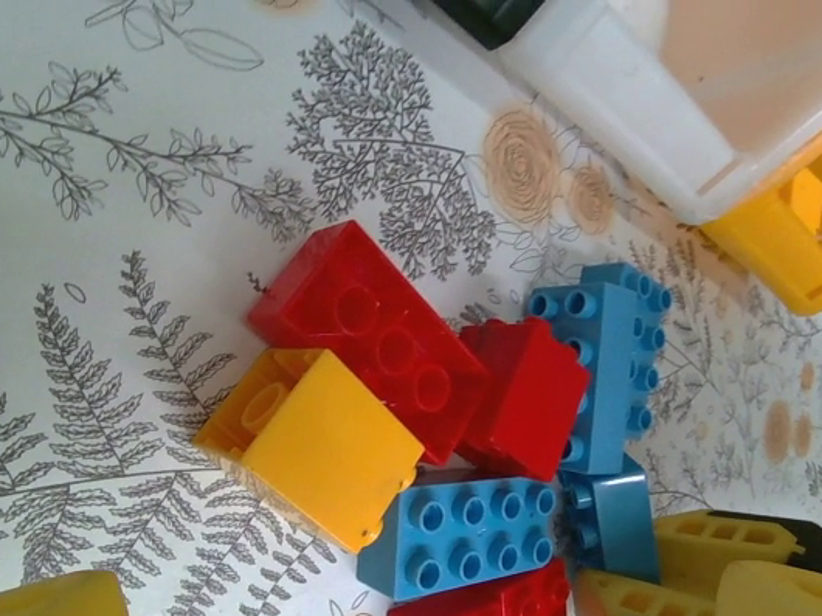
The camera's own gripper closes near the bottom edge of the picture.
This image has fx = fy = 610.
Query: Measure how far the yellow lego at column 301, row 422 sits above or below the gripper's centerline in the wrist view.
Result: up by 0.5 cm
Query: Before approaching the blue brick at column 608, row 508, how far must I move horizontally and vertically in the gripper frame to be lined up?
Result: right by 6.6 cm; down by 5.9 cm
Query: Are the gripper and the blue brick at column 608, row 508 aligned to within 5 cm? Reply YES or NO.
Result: NO
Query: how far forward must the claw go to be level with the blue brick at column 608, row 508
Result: 9.6 cm
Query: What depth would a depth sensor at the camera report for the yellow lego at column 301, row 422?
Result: 13.2 cm
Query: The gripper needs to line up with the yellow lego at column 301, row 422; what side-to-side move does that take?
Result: left by 2.5 cm
